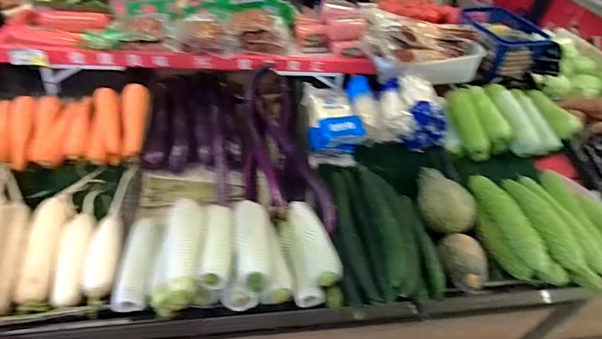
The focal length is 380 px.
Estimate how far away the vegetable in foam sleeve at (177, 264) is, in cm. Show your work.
Edge pixels: (183, 198), (171, 315)
Actual span ≈ 22.8 cm
Span in the image = √((183 - 171)² + (315 - 198)²) = 118 px
Depth = focal length × actual span / span in the image = 380 × 22.8 / 118 = 73.4 cm
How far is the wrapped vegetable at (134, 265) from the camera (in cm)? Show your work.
Edge pixels: (143, 217), (127, 312)
Actual span ≈ 19.1 cm
Span in the image = √((143 - 127)² + (312 - 217)²) = 96 px
Depth = focal length × actual span / span in the image = 380 × 19.1 / 96 = 75.6 cm
